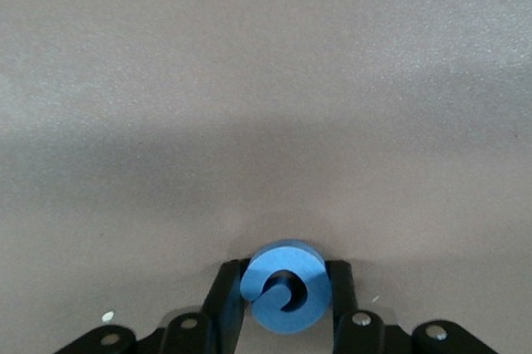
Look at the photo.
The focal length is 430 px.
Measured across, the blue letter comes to 1 inch.
